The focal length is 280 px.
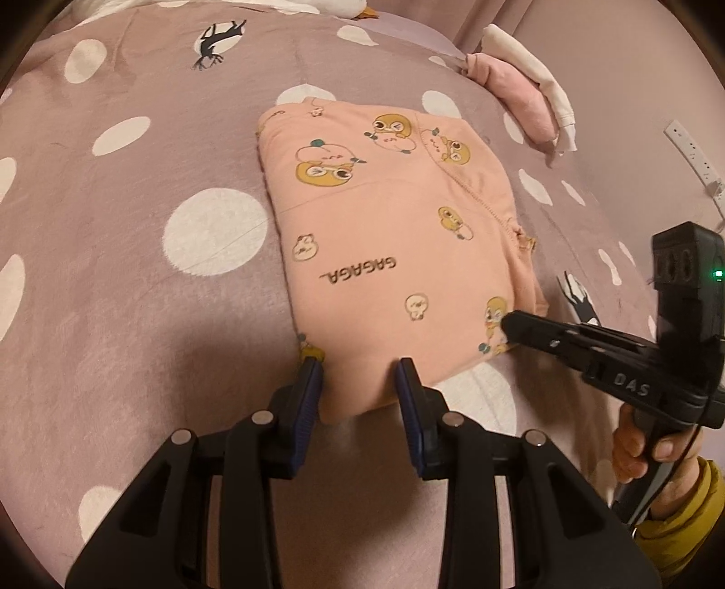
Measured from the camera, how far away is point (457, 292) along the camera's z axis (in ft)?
0.463

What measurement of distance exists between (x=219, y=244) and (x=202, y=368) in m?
0.071

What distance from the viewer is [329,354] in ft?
0.391

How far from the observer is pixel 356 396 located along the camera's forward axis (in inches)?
4.51

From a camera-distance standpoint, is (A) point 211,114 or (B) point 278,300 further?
(A) point 211,114

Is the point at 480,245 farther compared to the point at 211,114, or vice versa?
the point at 211,114

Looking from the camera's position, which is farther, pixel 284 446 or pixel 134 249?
pixel 134 249

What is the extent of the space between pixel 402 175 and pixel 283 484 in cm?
18.9

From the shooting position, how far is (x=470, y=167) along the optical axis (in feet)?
0.650

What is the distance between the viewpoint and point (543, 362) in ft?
0.558

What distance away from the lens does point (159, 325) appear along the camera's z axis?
0.353 feet

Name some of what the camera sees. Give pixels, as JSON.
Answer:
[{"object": "spotted bedspread", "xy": [113, 271]}]

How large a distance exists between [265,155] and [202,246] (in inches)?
3.13

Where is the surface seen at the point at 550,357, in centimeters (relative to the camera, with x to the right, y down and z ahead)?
(14.4, 4.7, 17.6)

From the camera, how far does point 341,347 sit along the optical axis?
119 millimetres

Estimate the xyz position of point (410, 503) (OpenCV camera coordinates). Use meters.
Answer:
(0.022, 0.096, 0.102)

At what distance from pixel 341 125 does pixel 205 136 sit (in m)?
0.118

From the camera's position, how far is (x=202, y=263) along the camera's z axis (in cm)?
13.2
